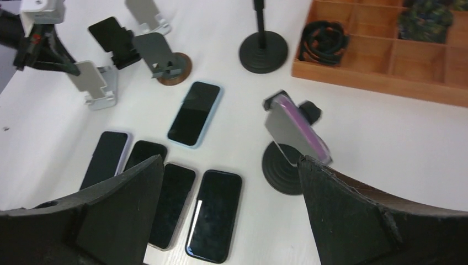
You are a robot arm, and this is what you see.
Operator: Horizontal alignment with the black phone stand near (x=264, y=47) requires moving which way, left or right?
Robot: right
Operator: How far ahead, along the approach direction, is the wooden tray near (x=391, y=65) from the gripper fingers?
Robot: around 11.1 in
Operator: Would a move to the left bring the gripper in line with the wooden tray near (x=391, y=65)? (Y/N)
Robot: N
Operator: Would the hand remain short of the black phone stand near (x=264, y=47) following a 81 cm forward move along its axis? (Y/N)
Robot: N
